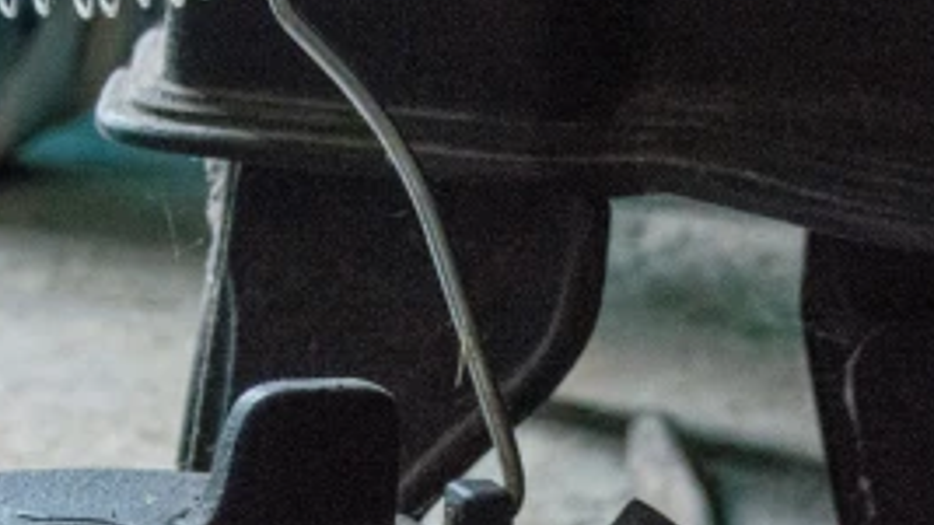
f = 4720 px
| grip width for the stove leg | 8.6 centimetres |
